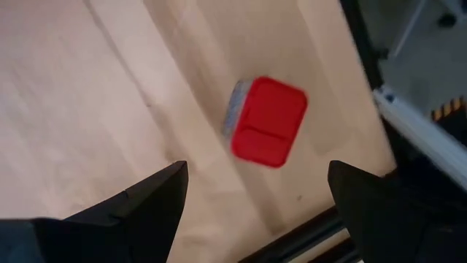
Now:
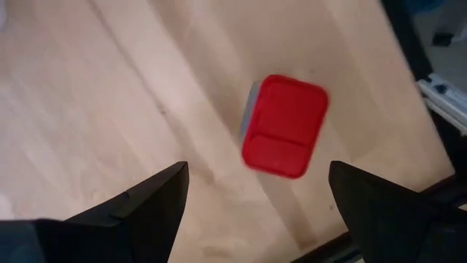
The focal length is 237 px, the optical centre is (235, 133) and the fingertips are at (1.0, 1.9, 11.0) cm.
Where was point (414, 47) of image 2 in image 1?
[369, 59]
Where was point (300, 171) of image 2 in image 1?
[280, 162]
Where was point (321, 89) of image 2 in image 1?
[302, 92]
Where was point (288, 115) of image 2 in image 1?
[274, 112]
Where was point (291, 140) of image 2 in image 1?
[275, 134]
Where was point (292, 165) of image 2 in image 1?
[275, 157]
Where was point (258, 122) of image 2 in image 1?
[247, 117]
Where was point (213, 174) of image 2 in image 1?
[195, 164]
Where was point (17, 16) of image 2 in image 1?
out of view
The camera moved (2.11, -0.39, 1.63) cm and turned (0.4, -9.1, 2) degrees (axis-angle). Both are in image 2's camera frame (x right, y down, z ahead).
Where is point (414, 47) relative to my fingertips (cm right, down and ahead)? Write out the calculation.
In image 1: (369, 59)
Lens distortion: small
With the camera's turn undone = (369, 59) rotated by (-0.4, 9.1, -2) degrees = (421, 47)
Shift in x = 421 - 414 = 7 px, too small to triangulate
Depth ~ 22.4 cm
Right of the camera ~ 17.1 cm
Down from the camera ~ -8.2 cm
Offset = (right, down, depth) - fingertips = (17.1, -8.2, 22.4) - (1.0, 1.9, 11.0) = (16.1, -10.1, 11.4) cm
Between the fingers? no
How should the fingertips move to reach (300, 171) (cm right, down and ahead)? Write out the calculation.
In image 1: (280, 162)
Lens distortion: small
With the camera's turn undone = (280, 162) rotated by (-0.4, 9.1, -2) degrees = (322, 163)
Shift in x = 322 - 300 = 22 px
Pixels from centre = 322 - 235 = 87 px
Depth = (focal length * move right - pixels from centre * move ahead) / shift = (237 * 2.11 - 87 * 1.63) / 22 = (500.07 - 141.81) / 22 = 358.26 / 22 = 16.3 cm
Right of the camera = (x - centre x) * depth / focal length = (300 - 235) * 16.3 / 237 = 4.5 cm
Down from the camera = (y - centre y) * depth / focal length = (171 - 133) * 16.3 / 237 = 2.6 cm
Offset = (right, down, depth) - fingertips = (4.5, 2.6, 16.3) - (1.0, 1.9, 11.0) = (3.5, 0.7, 5.3) cm
Between the fingers? no
